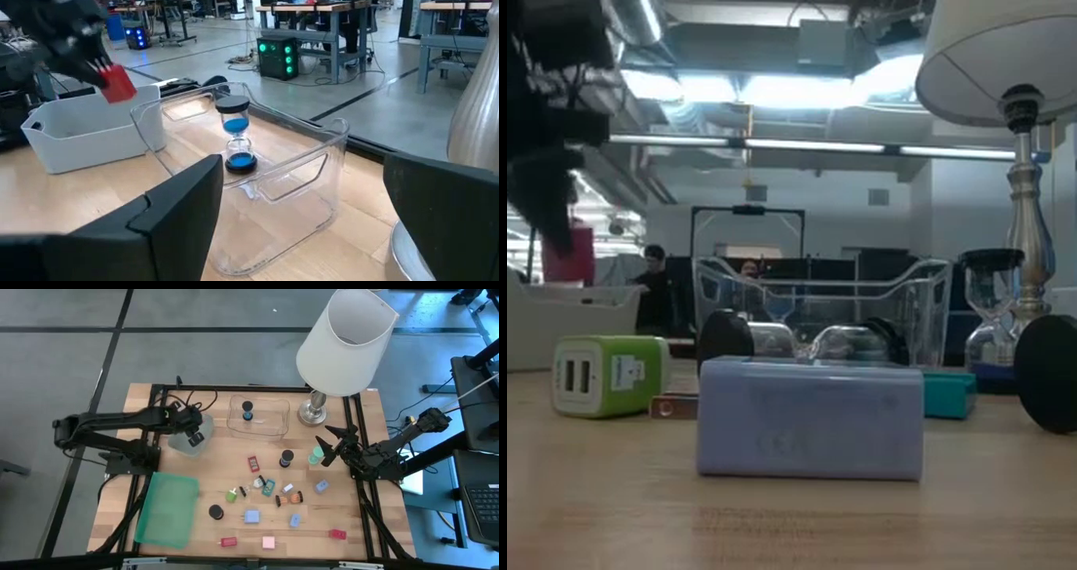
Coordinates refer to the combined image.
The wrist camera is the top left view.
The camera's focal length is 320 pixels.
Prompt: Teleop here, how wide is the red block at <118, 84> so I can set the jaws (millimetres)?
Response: Around 43 mm.

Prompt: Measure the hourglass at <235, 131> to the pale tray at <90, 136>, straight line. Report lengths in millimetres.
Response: Around 239 mm.

